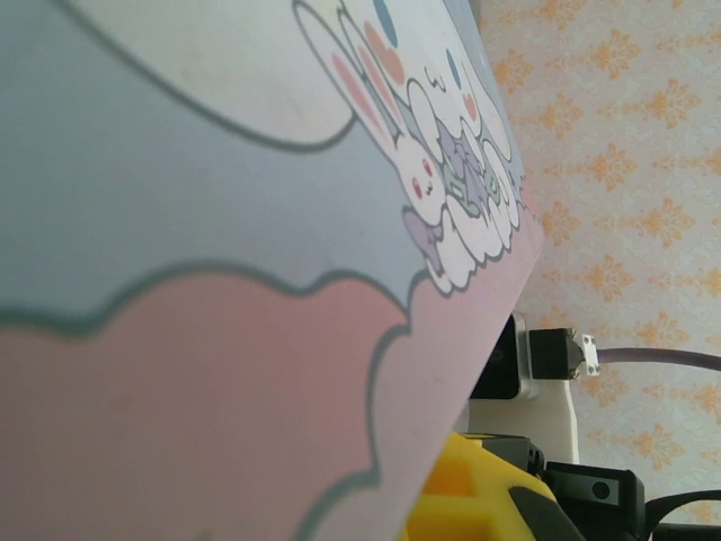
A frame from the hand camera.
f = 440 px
The point at 355,320 appears at a camera distance of 5.6 cm.
The estimated depth of the point at 121,291 from the camera is 3.6 cm.
The point at 625,440 appears at a camera distance of 56.1 cm.
Looking at the point at 586,103 and the point at 640,525, the one further back is the point at 586,103.
The z-distance from the camera to the point at 614,301 is 56.4 cm.
The z-distance from the camera to the point at 60,346 is 3.2 cm.
